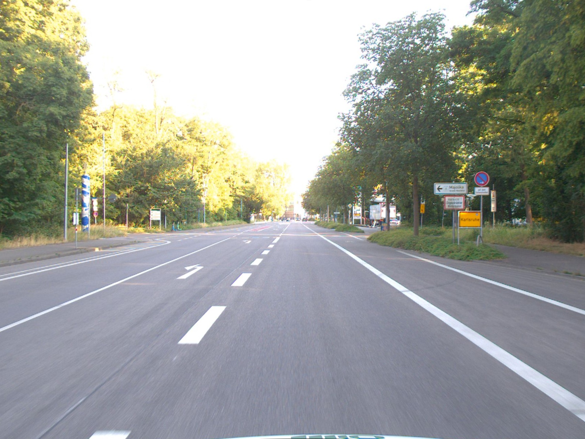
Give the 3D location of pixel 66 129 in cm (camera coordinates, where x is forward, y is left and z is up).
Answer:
(3443, 1307, 496)

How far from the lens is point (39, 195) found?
35.2 m

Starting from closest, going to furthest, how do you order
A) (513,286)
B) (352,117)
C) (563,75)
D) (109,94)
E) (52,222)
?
1. (513,286)
2. (563,75)
3. (352,117)
4. (52,222)
5. (109,94)

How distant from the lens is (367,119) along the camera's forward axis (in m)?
30.3

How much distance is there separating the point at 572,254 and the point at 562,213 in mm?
6707

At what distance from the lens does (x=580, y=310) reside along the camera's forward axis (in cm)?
1068

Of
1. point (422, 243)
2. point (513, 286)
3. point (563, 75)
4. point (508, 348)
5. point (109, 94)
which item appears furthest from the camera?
point (109, 94)

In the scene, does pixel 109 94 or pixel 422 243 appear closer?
pixel 422 243

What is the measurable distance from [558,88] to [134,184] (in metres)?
54.1

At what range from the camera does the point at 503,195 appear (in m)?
61.6

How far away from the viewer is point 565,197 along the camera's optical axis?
3167 cm

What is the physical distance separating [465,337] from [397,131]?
26.7 metres

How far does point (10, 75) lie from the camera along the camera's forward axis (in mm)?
32739

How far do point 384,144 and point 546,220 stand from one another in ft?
40.5

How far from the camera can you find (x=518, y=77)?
2016cm

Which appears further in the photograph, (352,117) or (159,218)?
(159,218)

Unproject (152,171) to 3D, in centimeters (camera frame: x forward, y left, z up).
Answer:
(6726, 1589, 525)

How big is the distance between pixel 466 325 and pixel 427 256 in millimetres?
17422

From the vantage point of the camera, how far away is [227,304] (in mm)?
10785

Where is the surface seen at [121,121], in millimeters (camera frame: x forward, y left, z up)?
(77074, 22150, 12083)

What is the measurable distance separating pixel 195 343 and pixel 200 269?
11.0 metres

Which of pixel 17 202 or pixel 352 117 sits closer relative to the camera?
pixel 352 117

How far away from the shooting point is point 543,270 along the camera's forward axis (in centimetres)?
1857
